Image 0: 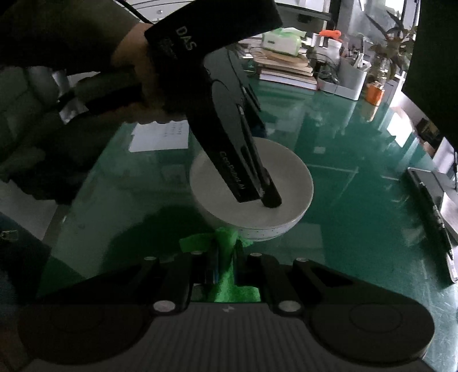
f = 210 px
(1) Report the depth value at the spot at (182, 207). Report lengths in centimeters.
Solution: ~22.6 centimetres
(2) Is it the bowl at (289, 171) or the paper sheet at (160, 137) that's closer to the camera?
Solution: the bowl
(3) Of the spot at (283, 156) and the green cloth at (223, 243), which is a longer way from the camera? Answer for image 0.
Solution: the spot at (283, 156)
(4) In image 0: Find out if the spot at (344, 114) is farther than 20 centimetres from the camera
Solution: yes
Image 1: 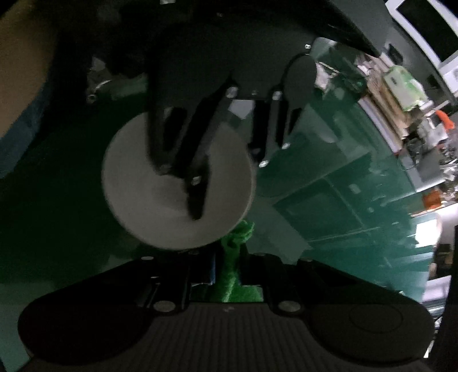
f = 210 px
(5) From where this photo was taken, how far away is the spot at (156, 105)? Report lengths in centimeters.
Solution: ~9.1 centimetres
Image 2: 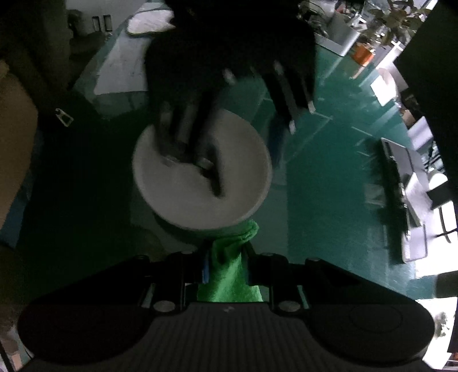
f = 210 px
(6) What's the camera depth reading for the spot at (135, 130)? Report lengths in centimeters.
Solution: ~21.8 centimetres
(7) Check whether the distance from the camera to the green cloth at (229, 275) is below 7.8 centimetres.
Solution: no
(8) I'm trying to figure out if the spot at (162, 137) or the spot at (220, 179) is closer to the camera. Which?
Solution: the spot at (162, 137)
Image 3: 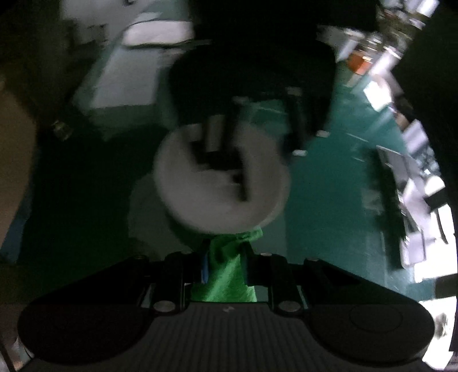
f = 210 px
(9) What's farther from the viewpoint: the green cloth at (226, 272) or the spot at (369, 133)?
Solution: the spot at (369, 133)
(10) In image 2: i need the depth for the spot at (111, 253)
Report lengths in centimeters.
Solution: ~17.3 centimetres
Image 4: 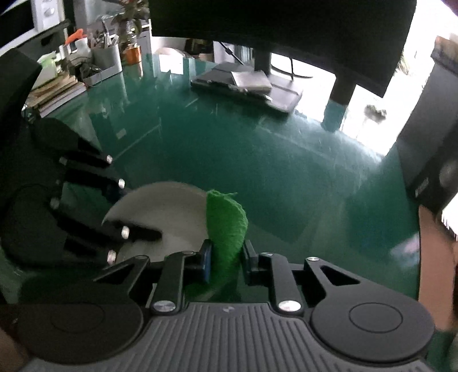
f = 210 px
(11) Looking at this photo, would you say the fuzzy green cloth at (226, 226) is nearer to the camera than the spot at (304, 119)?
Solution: yes
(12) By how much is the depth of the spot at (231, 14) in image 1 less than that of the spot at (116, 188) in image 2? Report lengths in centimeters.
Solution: 12.0 centimetres
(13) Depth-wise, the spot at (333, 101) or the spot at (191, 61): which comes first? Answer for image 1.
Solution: the spot at (191, 61)
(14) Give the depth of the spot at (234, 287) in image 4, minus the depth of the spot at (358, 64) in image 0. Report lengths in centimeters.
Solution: -20.4 centimetres
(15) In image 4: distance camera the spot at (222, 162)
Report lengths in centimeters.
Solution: ~27.8 centimetres
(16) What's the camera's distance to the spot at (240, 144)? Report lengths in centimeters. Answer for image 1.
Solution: ~16.4 centimetres
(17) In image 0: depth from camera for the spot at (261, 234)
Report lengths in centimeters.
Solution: ~15.7 centimetres
